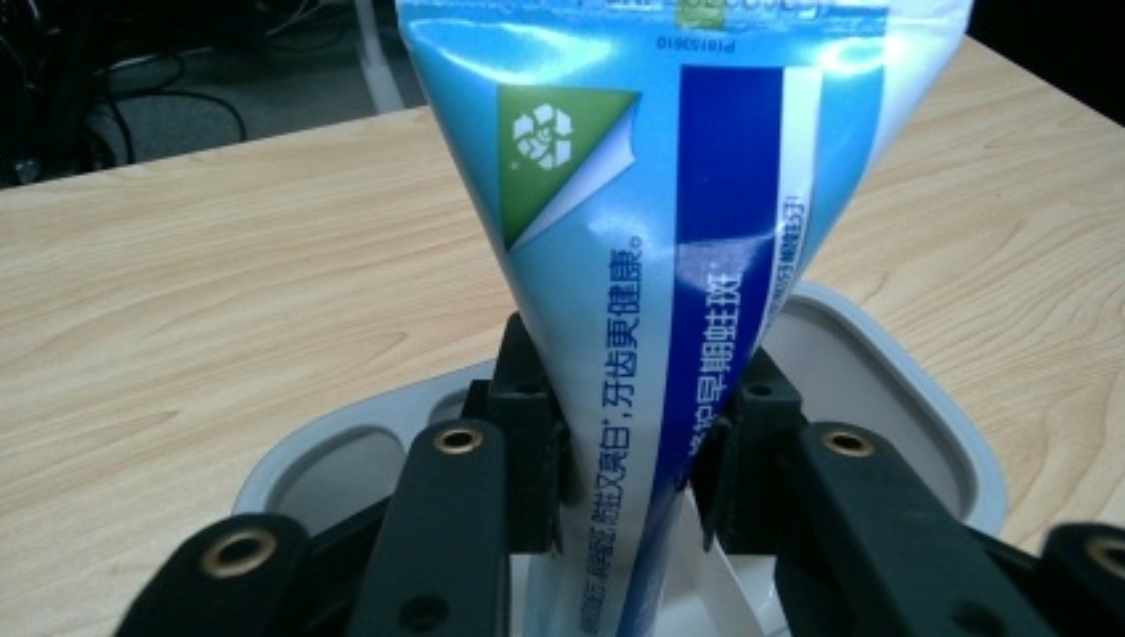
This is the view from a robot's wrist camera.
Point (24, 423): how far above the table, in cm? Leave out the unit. 0.0
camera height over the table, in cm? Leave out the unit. 22.4
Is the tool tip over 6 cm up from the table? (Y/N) Y.
